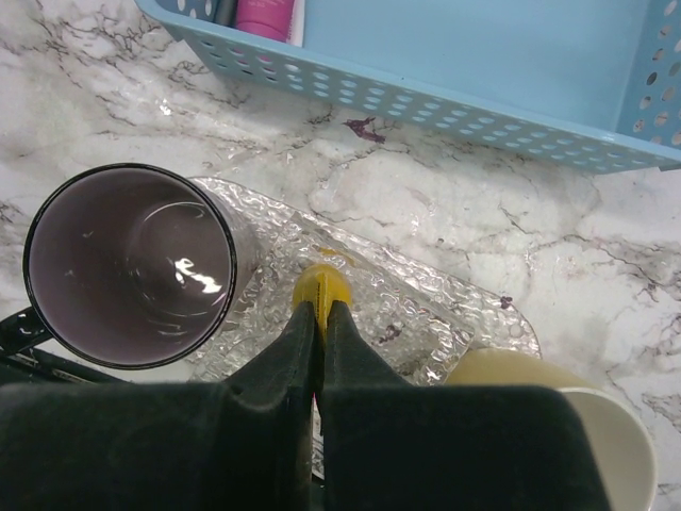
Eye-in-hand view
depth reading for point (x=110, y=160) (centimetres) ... 26
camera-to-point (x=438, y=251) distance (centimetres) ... 28
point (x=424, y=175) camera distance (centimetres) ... 27
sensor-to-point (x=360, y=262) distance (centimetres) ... 27
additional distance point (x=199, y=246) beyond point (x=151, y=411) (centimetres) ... 22
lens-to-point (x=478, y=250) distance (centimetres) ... 28
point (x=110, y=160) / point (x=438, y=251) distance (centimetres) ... 22
